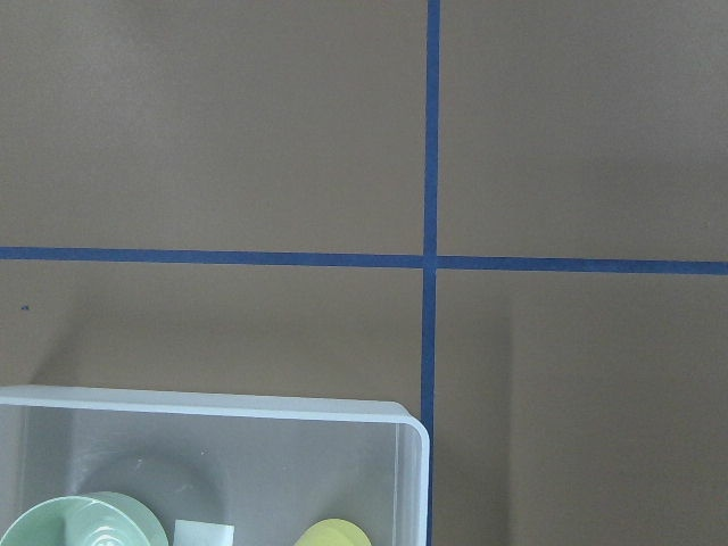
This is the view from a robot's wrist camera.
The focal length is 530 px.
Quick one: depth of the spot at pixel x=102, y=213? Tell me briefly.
Estimated at 416 millimeters.
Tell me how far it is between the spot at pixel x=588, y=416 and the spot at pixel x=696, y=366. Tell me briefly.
Straight line: 87 millimeters.
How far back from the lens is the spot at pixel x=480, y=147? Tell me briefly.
I'd say 405 millimeters.
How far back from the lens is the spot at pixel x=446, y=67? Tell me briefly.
I'd say 410 millimeters.
